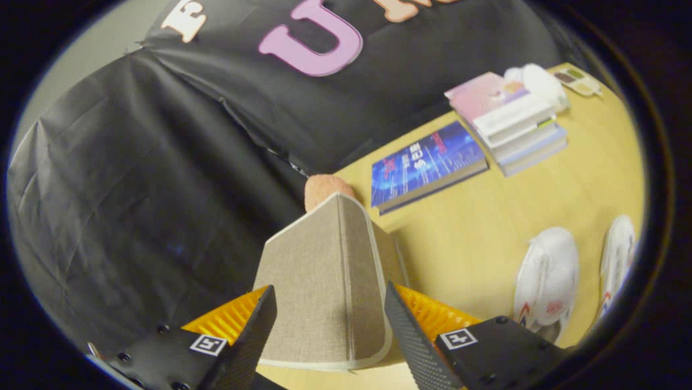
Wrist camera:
Prompt: Of the worktop at pixel (486, 235) and the blue book at pixel (426, 165), which sits deeper in the scene?
Response: Farther: the blue book

Prompt: Of the spot at (399, 186) and the spot at (163, 134), which sits deeper in the scene?
Response: Farther: the spot at (163, 134)

Prompt: Of the spot at (351, 147) and the spot at (299, 42), which sits deeper in the scene?
Response: Farther: the spot at (351, 147)

Prompt: Of the spot at (455, 127) and the spot at (369, 86), which sits deeper in the scene?
Response: Farther: the spot at (369, 86)

Prompt: Tell me how far it is between the blue book at pixel (426, 165) and the worktop at pixel (486, 235).
Response: I'd say 22 cm.

Prompt: Camera-to-spot at (163, 138) range?
Response: Somewhere near 55 cm.

